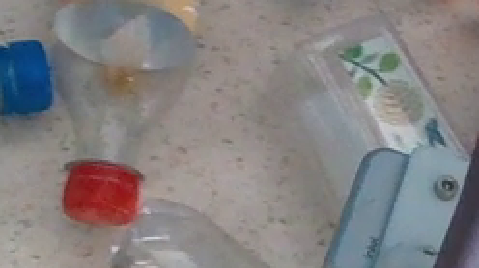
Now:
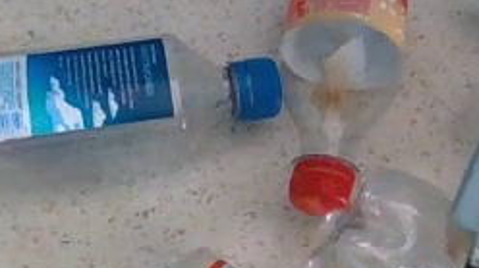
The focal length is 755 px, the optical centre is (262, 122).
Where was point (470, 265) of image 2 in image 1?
moved
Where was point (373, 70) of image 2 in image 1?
[160, 53]
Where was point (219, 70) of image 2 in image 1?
out of view
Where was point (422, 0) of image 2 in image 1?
out of view
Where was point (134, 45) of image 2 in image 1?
out of view
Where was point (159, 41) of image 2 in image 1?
out of view
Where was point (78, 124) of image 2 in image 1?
out of view
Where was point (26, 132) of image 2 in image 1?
out of view
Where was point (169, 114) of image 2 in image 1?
out of view
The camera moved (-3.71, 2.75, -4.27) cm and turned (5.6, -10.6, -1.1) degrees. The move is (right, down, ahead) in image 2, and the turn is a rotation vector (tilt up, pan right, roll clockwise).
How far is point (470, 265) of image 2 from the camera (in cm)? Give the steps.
Same point in image 1: it moved, so can't triangulate
Estimated depth ~ 20.7 cm
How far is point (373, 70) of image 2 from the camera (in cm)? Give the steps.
Same point in image 1: (160, 53)
Lens distortion: small
Corrected for the turn = (160, 53) rotated by (-5.6, 10.6, 1.1) degrees = (301, 127)
Shift in x = 301 - 373 = -72 px
Pixels from centre = 301 - 262 = 39 px
Depth = (focal length * move right - pixels from centre * move ahead) / shift = (755 * (-3.71) - 39 * (-4.27)) / (-72) = (-2801.05 - (-166.53)) / (-72) = -2634.52 / (-72) = 36.6 cm
